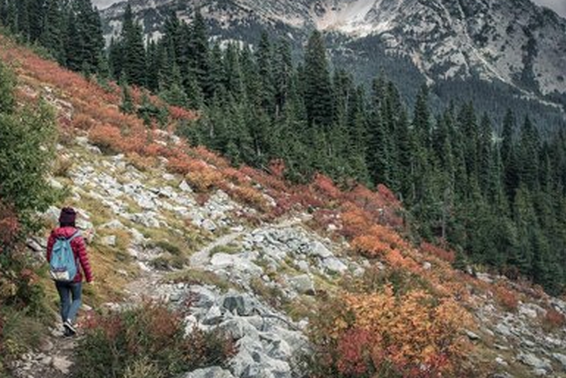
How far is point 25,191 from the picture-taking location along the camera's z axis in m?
9.72

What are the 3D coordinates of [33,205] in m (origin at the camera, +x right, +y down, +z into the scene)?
(-5.33, 0.34, 9.93)

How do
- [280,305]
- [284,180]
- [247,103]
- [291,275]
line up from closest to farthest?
[280,305], [291,275], [284,180], [247,103]

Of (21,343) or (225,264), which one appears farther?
(225,264)

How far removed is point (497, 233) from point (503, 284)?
2005 centimetres

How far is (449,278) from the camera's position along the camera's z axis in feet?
107

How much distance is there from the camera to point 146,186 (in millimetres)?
22340

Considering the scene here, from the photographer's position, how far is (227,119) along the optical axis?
39.0 metres

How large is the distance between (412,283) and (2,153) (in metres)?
16.6

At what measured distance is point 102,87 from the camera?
38917mm

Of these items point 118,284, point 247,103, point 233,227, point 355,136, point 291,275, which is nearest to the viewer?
point 118,284

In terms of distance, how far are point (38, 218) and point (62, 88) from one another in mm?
23945

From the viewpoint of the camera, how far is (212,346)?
870cm

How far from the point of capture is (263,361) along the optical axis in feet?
29.5

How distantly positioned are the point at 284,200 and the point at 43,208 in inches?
849

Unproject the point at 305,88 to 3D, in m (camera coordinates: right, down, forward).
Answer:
(3.13, -14.63, 68.85)

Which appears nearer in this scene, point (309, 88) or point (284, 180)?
point (284, 180)

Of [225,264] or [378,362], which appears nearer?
[378,362]

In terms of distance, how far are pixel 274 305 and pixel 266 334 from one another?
194 inches

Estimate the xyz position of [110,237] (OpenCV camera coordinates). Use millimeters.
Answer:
(-5452, 1512, 14989)

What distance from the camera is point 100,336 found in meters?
7.69

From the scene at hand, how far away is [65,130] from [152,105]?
12728 mm

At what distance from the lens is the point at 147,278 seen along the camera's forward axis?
13895mm
